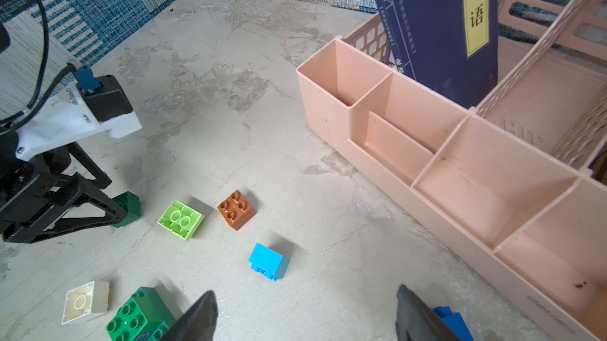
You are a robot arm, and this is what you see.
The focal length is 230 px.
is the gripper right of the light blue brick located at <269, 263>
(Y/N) Y
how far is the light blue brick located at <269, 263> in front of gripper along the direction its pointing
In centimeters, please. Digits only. 10.1
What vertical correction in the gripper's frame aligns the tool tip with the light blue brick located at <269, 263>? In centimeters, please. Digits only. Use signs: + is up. -7.9
